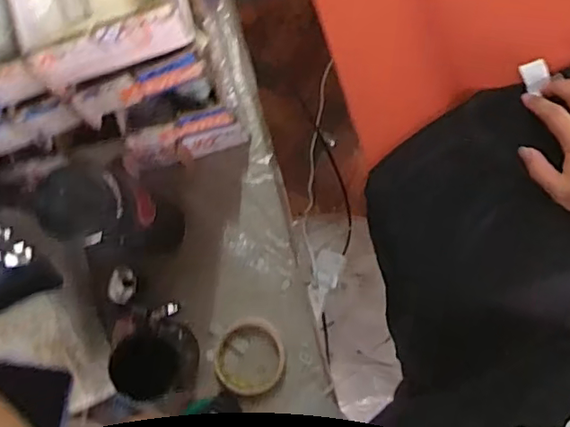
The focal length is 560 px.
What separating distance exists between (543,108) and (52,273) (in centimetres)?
58.8

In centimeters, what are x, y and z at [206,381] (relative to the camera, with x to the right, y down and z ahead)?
(-10.2, 22.1, 74.1)

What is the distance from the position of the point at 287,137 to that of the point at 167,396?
3.094 feet

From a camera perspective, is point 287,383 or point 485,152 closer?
point 485,152

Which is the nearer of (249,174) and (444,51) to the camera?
(444,51)

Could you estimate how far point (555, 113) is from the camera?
574mm

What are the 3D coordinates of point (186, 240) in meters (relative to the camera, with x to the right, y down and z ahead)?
(-0.136, 0.038, 0.782)

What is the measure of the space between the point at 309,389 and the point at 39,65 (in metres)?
0.490

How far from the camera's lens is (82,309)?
28.31 inches

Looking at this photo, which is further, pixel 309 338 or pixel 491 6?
pixel 309 338

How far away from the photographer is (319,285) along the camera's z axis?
2.810 feet

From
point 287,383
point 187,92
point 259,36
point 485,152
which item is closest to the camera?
point 485,152

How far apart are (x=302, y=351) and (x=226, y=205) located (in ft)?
0.731

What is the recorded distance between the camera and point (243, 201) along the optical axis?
30.41 inches

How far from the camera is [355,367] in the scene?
1.114m

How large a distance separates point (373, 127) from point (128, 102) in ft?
0.893

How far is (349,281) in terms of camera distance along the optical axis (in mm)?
1133

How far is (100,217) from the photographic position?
515mm

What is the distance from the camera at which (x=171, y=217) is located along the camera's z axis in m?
0.779

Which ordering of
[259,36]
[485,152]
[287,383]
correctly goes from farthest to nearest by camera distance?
[259,36] → [287,383] → [485,152]

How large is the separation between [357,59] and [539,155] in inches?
8.92

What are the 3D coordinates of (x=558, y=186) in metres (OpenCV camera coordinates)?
(0.289, -0.029, 0.577)

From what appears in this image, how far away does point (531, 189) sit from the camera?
1.941 ft
